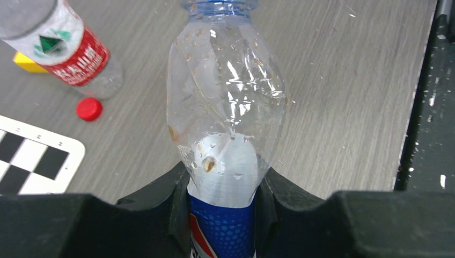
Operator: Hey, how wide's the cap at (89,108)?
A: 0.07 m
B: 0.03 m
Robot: B
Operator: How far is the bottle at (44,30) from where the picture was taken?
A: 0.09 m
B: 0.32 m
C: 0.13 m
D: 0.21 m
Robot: D
